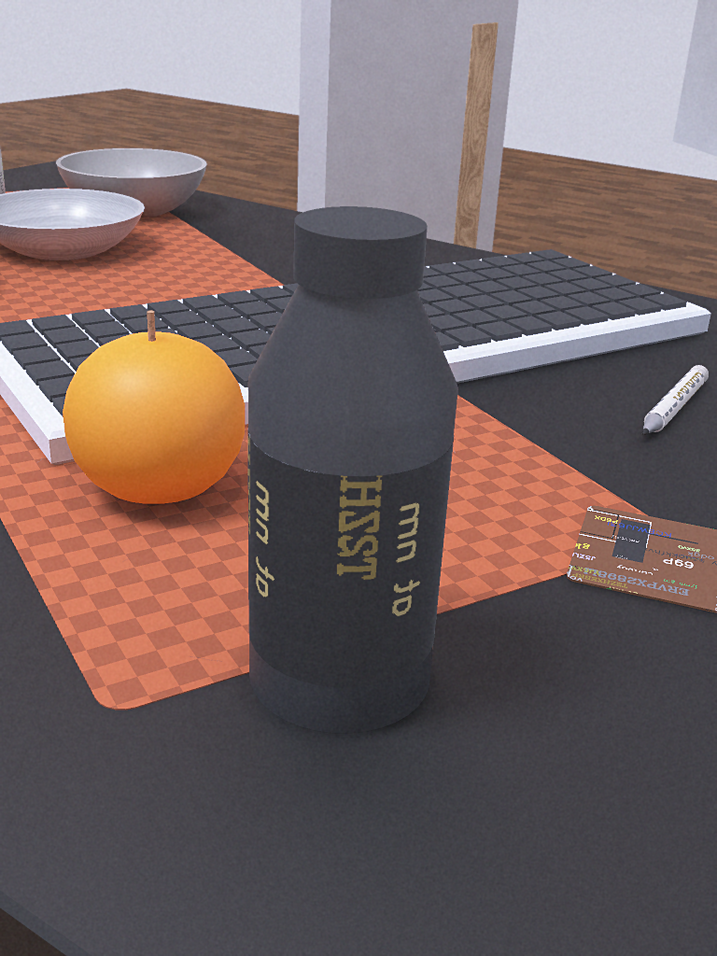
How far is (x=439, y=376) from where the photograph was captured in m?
0.241

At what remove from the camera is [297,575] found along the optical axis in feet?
0.826

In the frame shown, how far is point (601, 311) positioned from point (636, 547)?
214 mm

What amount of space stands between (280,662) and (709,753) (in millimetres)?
114

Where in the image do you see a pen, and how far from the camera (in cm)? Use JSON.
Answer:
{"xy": [675, 400], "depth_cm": 46.1}

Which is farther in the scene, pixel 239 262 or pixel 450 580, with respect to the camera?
pixel 239 262

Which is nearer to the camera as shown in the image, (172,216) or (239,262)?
(239,262)

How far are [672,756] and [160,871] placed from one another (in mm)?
132

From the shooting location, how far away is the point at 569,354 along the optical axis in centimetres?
51.6

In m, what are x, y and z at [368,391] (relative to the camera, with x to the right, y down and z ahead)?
(0.002, -0.019, 0.230)

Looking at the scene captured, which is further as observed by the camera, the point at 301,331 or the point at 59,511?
the point at 59,511

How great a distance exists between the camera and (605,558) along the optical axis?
1.157 feet

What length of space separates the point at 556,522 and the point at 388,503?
0.149 m

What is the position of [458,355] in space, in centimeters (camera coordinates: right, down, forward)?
(4.6, -5.7, 48.1)

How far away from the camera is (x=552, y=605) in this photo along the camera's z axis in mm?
329

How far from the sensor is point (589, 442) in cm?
43.8

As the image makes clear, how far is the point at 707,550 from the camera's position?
0.361 metres

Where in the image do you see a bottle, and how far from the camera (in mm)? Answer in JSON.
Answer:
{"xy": [348, 478], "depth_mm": 236}

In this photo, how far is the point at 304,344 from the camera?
0.233m
